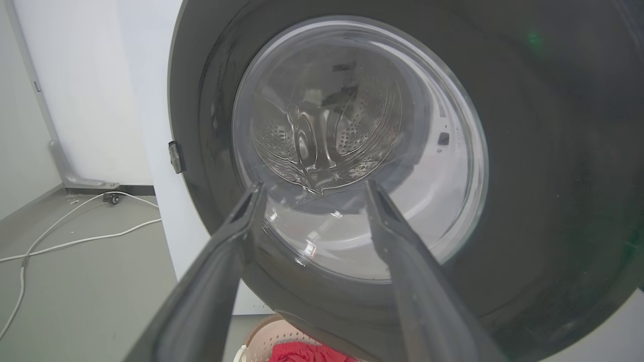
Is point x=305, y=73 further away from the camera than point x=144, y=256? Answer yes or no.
no
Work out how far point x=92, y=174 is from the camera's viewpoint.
39.8 inches.
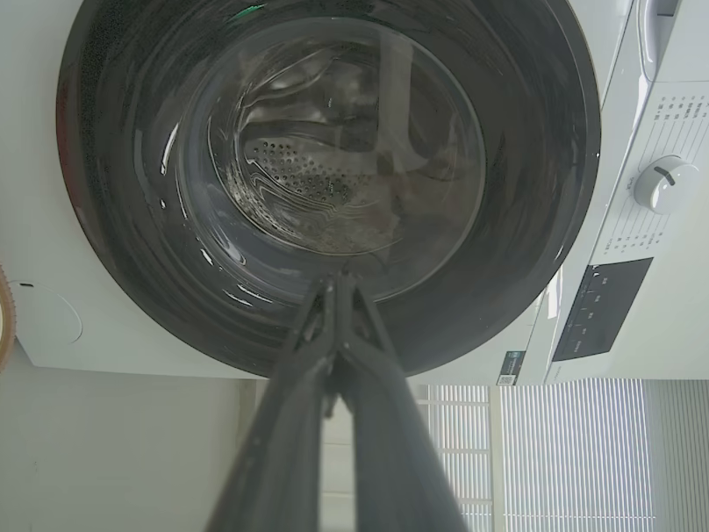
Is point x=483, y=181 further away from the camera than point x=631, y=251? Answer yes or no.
no
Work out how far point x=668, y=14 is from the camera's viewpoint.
13.8 inches.
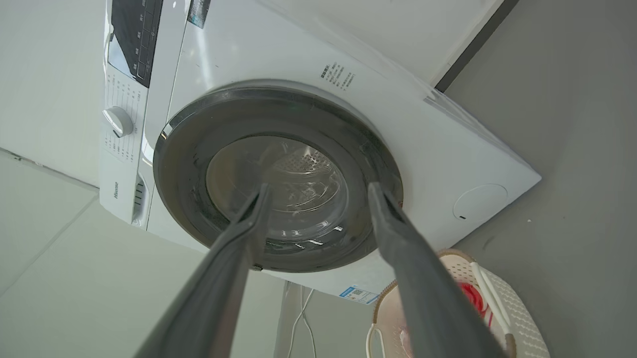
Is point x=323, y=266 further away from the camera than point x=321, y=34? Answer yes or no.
yes
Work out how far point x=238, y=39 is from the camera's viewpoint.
14.1 inches.
